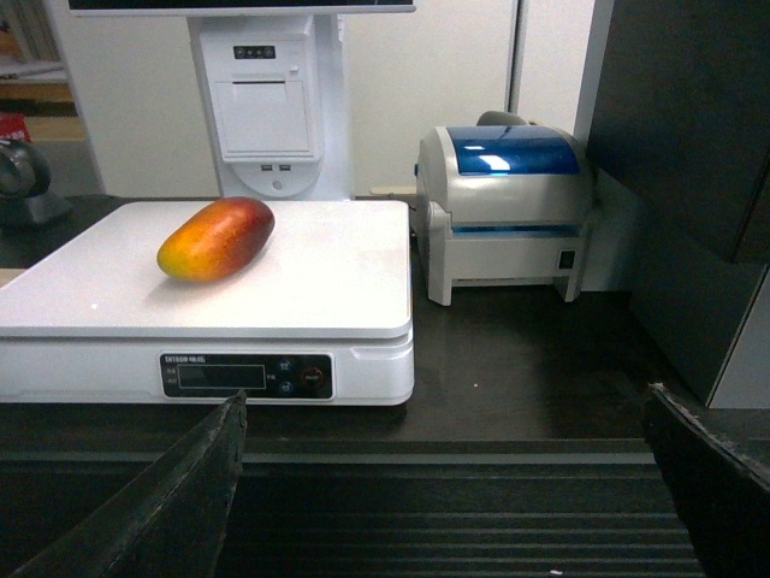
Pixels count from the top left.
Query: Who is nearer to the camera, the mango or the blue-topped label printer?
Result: mango
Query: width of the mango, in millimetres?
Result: 60
